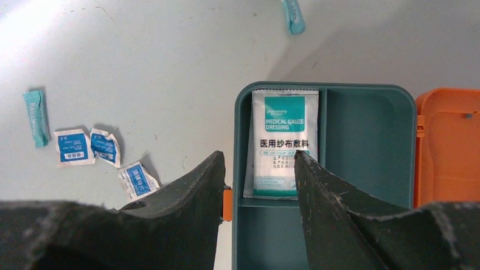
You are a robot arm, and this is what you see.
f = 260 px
Based on the photo, which is farther from the gripper's fingertips: the orange lid or the white gauze dressing packet? Return JSON. Answer: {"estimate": "orange lid"}
Is the straight-line separation between the tray located at (368, 135) and the gripper's fingertips more than 70 millimeters? Return JSON. Answer: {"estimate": true}
